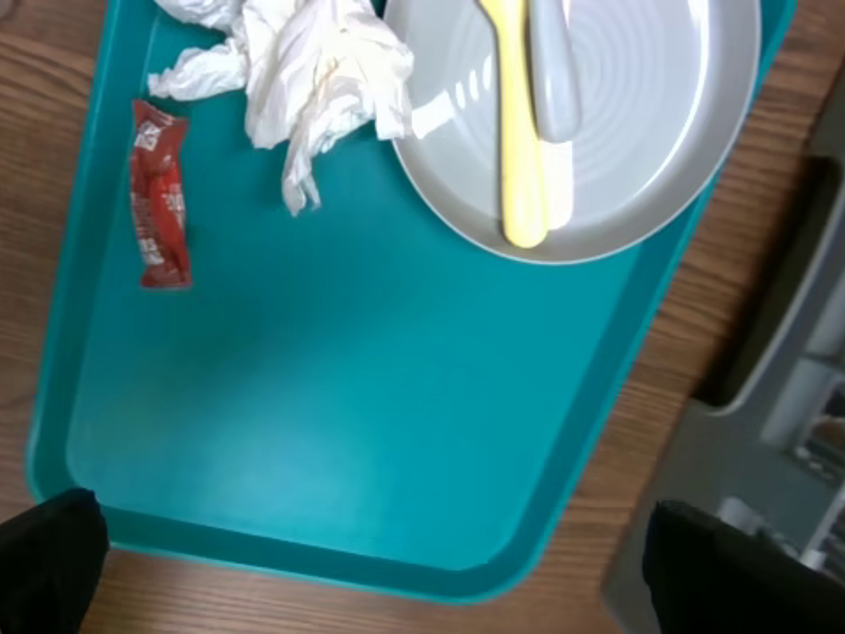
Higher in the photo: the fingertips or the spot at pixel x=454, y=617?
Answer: The fingertips are higher in the photo.
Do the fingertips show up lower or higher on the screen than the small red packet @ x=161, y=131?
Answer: In the picture, the fingertips appear lower than the small red packet @ x=161, y=131.
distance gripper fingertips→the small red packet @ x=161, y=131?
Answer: The fingertips are 222 millimetres from the small red packet.
